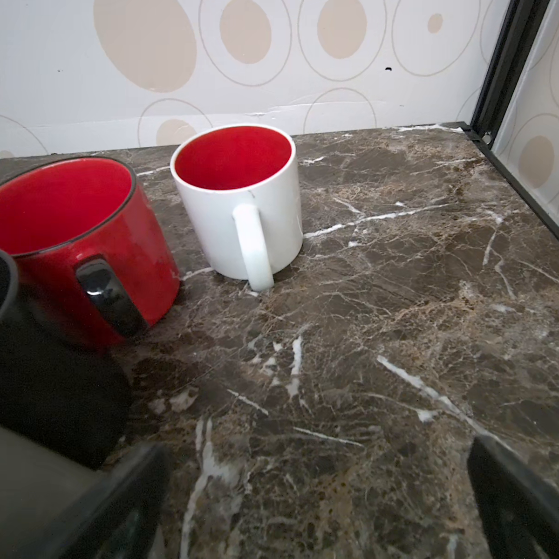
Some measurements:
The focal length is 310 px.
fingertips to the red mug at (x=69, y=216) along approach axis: 14.6 centimeters.
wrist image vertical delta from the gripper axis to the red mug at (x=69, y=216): Up 2.7 centimeters.
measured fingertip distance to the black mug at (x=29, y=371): 11.8 centimeters.
